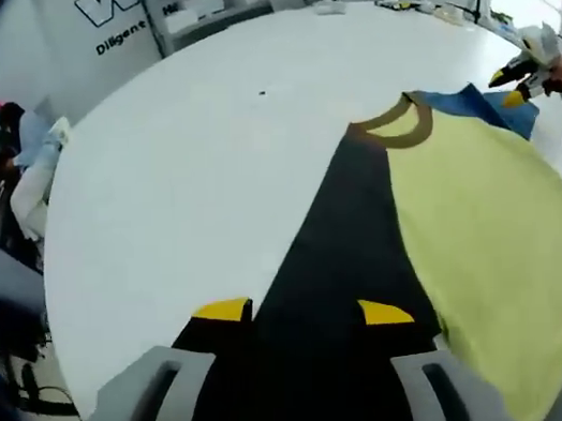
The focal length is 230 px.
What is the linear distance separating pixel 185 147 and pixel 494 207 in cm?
36.8

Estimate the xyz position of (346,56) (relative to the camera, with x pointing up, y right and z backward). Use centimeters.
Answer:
(30.3, 12.4, -35.8)

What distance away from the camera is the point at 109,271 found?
19.8cm

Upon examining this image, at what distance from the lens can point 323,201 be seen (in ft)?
0.64

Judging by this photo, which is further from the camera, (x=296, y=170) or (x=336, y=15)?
(x=336, y=15)

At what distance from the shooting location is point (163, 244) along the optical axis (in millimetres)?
205

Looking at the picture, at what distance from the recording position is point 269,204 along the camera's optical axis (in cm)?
20.8

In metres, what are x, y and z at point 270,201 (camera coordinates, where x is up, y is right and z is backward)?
(0.008, -0.009, -0.209)

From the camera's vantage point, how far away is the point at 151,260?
198 millimetres

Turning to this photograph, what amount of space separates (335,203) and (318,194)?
0.02 meters

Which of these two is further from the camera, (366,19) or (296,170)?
(366,19)

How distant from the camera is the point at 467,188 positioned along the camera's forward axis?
0.17 m

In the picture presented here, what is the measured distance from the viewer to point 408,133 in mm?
220

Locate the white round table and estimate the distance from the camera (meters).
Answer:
(188, 160), 0.261 meters

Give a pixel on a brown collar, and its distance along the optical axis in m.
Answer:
(397,126), 0.228 m

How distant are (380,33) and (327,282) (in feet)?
2.13

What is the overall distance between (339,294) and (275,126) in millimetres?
204

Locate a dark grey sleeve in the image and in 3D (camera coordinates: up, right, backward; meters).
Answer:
(327, 256), at (-0.035, 0.035, -0.169)

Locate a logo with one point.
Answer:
(108, 10)

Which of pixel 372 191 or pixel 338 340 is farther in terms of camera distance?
pixel 372 191

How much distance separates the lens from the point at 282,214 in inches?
7.88
